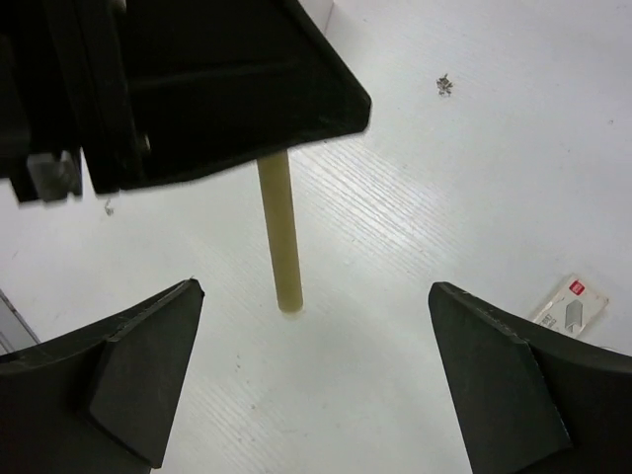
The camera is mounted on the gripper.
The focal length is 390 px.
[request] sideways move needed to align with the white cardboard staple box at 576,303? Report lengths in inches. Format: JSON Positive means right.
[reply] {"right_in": 7.4}
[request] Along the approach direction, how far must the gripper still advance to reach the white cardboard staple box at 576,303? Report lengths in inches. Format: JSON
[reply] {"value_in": 2.5}
